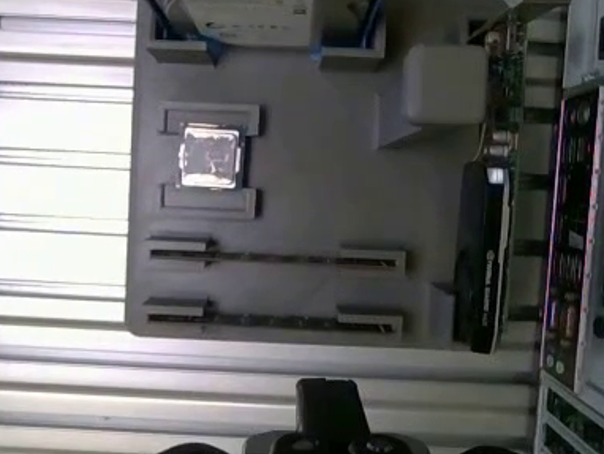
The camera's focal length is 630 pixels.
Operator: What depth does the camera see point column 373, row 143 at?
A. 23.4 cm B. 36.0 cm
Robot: B
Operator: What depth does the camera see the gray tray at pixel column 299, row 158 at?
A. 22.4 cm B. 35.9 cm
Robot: B
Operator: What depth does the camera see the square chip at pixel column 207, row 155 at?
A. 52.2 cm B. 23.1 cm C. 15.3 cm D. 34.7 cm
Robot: D
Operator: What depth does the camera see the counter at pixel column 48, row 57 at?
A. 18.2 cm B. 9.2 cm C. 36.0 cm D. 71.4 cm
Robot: C
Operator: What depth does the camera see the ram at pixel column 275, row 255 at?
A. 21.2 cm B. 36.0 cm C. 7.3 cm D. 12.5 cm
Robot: B
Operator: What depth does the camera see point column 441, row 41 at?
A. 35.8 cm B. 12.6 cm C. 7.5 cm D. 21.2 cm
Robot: A
